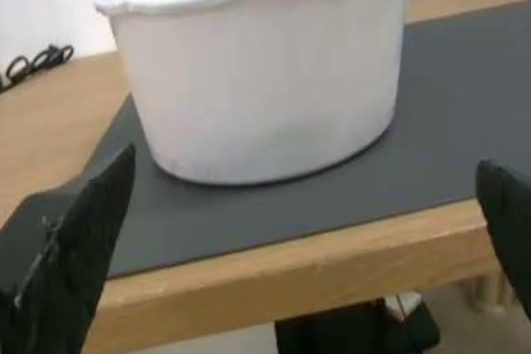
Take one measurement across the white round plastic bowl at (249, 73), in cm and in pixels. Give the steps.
Physical size ~ 18.8 cm
Edge pixels: (133, 99), (401, 41)
Size in the image = sqrt((401 - 133)**2 + (99 - 41)**2) = 274 px
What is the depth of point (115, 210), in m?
0.120
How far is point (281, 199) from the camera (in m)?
0.292
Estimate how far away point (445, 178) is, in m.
0.284
